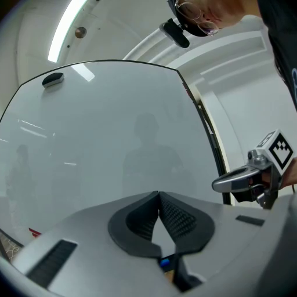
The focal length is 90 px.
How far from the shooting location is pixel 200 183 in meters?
0.247

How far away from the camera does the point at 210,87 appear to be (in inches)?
22.05

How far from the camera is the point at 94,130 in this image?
9.21 inches

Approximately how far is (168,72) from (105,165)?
1.978ft

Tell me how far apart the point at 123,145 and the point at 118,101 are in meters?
0.165

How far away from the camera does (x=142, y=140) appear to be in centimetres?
25.4

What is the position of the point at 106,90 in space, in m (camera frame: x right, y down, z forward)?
(-0.166, -0.222, 0.287)

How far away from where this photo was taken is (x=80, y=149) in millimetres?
210

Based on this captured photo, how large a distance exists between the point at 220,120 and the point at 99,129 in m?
0.715

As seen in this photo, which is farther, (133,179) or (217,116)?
(217,116)

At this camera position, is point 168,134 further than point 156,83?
No

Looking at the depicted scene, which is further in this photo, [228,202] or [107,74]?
[107,74]

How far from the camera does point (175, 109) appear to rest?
1.061 ft

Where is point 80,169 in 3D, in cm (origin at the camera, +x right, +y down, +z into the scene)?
(-17.4, 5.4, 19.6)

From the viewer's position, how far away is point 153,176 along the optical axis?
9.01 inches

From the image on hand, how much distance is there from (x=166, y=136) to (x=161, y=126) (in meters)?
0.041

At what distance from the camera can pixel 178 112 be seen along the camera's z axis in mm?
322

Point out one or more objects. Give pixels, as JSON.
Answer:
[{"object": "blue cap", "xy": [163, 262]}]
